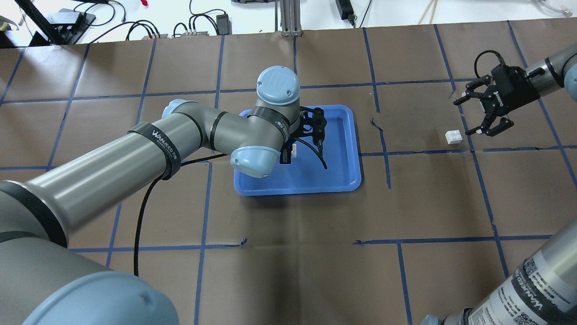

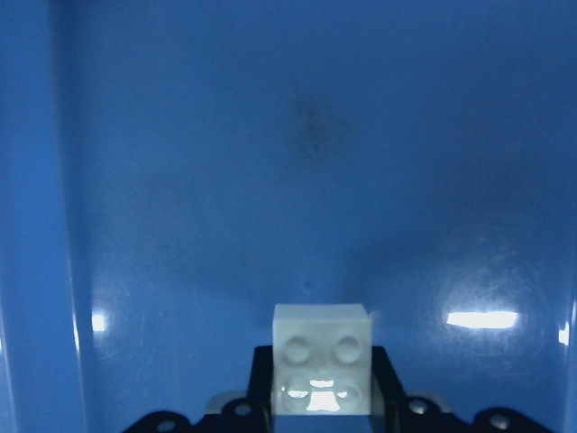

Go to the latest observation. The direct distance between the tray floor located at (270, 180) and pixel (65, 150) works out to 3.4 inches.
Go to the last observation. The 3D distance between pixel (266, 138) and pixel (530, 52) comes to 4.1 inches.
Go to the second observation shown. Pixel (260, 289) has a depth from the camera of 6.9 inches.
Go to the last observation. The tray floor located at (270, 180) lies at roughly 6.6 inches from the camera.
